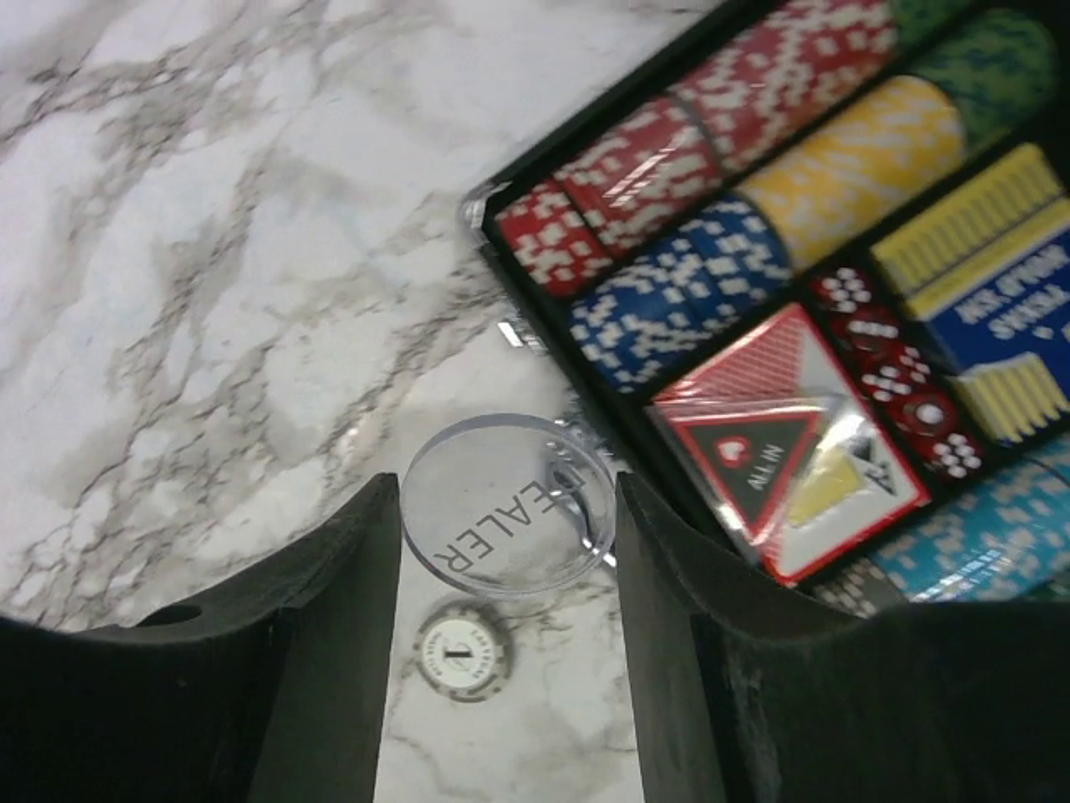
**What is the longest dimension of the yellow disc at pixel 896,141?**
It measures roughly 69mm.

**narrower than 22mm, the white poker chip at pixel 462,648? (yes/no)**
no

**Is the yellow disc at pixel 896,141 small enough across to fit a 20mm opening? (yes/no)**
no

